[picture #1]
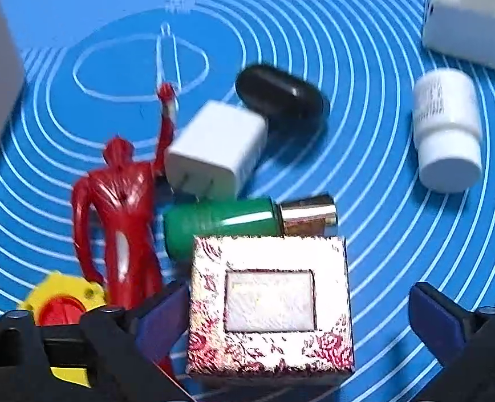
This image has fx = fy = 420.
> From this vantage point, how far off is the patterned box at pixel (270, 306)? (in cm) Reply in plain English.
Seen from the camera, the patterned box at pixel (270, 306) lies at a depth of 14.8 centimetres.
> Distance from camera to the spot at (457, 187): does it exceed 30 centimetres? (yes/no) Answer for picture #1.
No.
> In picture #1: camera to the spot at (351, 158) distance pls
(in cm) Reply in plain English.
The spot at (351, 158) is at a depth of 22.3 centimetres.
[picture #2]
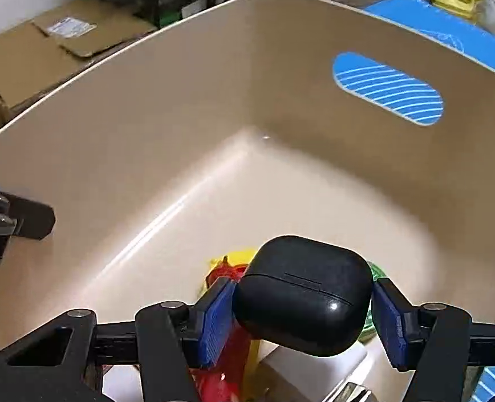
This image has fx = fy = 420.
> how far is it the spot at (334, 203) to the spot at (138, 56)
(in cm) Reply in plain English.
distance from the spot at (334, 203) to the spot at (138, 56) is roughly 16.8 centimetres
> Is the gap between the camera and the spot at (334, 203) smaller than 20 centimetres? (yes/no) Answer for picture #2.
No.
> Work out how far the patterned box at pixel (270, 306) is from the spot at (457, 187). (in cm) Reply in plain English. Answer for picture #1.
Going straight from the patterned box at pixel (270, 306) to the spot at (457, 187) covers 11.8 centimetres.
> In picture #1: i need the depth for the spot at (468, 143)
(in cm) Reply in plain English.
The depth at the spot at (468, 143) is 18.4 centimetres.
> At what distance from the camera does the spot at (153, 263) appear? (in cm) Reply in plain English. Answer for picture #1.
The image puts the spot at (153, 263) at a depth of 18.0 centimetres.
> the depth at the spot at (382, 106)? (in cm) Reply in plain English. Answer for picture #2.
The range from the camera to the spot at (382, 106) is 27.5 centimetres.
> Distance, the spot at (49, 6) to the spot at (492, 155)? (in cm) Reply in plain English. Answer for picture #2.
In the real scene, the spot at (49, 6) and the spot at (492, 155) are separated by 121.6 centimetres, point to point.
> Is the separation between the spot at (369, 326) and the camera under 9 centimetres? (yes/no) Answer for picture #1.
No.
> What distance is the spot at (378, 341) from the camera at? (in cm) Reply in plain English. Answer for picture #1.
As far as I can tell, the spot at (378, 341) is 17.3 centimetres from the camera.
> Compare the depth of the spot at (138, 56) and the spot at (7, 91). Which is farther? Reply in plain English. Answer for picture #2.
Ranking the spot at (138, 56) and the spot at (7, 91) by depth, the farther comes out as the spot at (7, 91).
